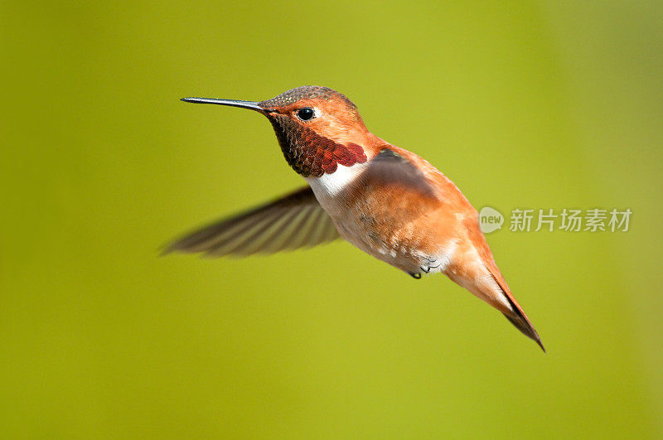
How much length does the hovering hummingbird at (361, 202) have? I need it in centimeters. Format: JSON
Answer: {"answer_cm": 8.0}
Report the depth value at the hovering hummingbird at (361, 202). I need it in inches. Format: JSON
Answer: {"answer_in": 7.1}
